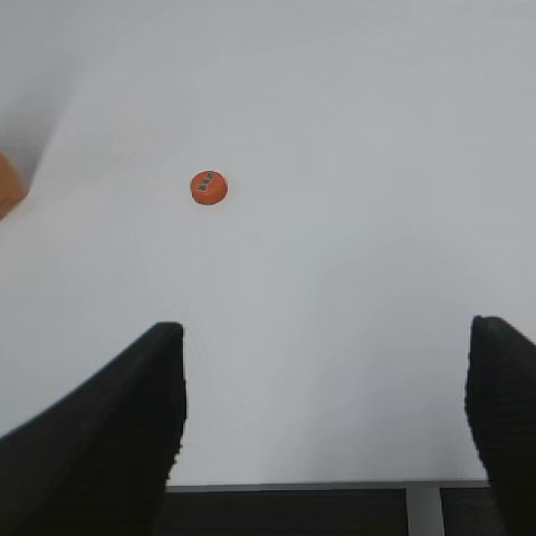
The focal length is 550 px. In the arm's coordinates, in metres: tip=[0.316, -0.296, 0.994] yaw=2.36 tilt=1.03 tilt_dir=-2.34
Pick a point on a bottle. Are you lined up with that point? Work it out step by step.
Bottle: pixel (0, 189)
Spot straight below the gripper: (333, 529)
Offset right in the image ≈ -0.262 m
Offset up in the image ≈ 0.250 m
Image right, in the arm's axes = (cos(yaw), sin(yaw)) = (cos(2.36), sin(2.36)) = (-0.710, 0.704)
Image up, in the arm's axes = (-sin(yaw), cos(yaw)) = (-0.704, -0.710)
Move = offset right · image right + offset up · image up = -0.262 · (-0.710, 0.704) + 0.250 · (-0.704, -0.710) = (0.010, -0.362) m
New position = tip + move = (0.316, -0.296) + (0.010, -0.362) = (0.326, -0.658) m
Length of the move = √(0.010² + (-0.362)²) = 0.362 m
Lined up (within 0.02 m)? 0.362 ≥ 0.02, so no
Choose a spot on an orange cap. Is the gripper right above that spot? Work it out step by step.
Orange cap: pixel (209, 184)
Spot straight below the gripper: (333, 529)
Offset right in the image ≈ -0.097 m
Offset up in the image ≈ 0.258 m
Image right, in the arm's axes = (cos(yaw), sin(yaw)) = (cos(2.36), sin(2.36)) = (-0.710, 0.704)
Image up, in the arm's axes = (-sin(yaw), cos(yaw)) = (-0.704, -0.710)
Move = offset right · image right + offset up · image up = -0.097 · (-0.710, 0.704) + 0.258 · (-0.704, -0.710) = (-0.113, -0.251) m
New position = tip + move = (0.316, -0.296) + (-0.113, -0.251) = (0.203, -0.547) m
Length of the move = √((-0.113)² + (-0.251)²) = 0.275 m
Lined up (within 0.02 m)? 0.275 ≥ 0.02, so no
